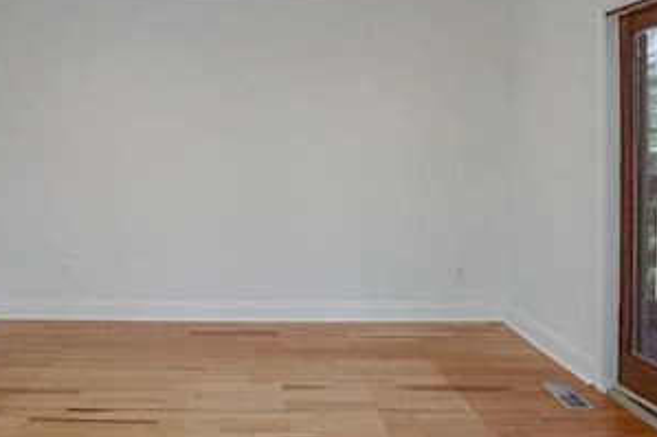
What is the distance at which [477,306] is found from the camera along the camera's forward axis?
5349 millimetres

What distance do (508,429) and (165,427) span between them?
1.62 m

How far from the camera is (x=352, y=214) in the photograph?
5.18m

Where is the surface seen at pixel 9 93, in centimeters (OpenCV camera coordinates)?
(-239, -93, 481)

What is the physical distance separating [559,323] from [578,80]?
4.95 feet

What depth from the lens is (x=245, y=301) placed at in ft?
17.0

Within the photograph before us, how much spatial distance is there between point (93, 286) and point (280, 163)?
5.53 ft

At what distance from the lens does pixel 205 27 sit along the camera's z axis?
490cm

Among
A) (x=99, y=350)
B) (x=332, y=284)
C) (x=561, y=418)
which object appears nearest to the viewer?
(x=561, y=418)

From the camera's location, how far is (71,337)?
465 centimetres

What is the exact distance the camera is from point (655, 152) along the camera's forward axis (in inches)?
143

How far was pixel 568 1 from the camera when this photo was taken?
4.17 metres

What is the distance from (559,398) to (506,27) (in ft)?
8.73

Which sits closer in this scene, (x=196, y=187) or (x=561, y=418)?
(x=561, y=418)

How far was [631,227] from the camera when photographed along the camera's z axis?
3.84 m

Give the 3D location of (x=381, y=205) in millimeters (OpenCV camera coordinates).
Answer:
(375, -113, 5185)

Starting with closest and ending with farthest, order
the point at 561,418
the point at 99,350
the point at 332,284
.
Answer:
the point at 561,418 → the point at 99,350 → the point at 332,284

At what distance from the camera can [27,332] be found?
469cm

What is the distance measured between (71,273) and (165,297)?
29.0 inches

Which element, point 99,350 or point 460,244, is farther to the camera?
point 460,244

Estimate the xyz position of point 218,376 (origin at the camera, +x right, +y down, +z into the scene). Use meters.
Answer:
(-0.65, 0.90, 4.02)

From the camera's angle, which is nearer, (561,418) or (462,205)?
(561,418)

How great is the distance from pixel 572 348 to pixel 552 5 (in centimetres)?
211
